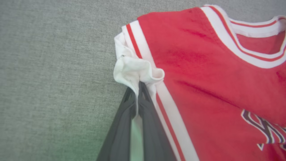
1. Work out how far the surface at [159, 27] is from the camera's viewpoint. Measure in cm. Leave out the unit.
10.4
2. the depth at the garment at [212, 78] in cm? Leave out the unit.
10.2
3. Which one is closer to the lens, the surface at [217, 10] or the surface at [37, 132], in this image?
surface at [37, 132]
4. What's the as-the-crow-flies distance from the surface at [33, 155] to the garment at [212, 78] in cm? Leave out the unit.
17.2
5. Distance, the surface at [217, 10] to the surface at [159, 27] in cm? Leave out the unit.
6.6
